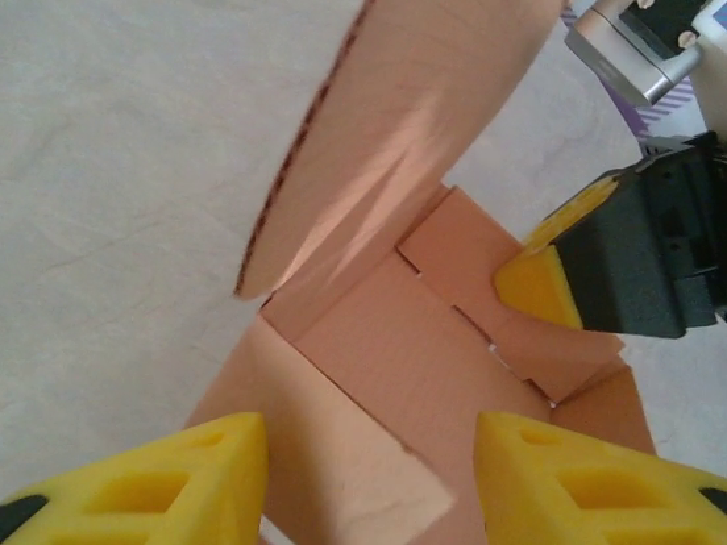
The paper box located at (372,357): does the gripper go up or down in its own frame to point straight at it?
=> Down
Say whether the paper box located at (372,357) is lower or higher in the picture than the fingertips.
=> Higher
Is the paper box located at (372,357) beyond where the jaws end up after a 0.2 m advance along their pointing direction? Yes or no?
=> No
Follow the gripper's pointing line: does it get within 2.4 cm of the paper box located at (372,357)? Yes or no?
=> No
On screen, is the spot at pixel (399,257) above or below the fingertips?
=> Above
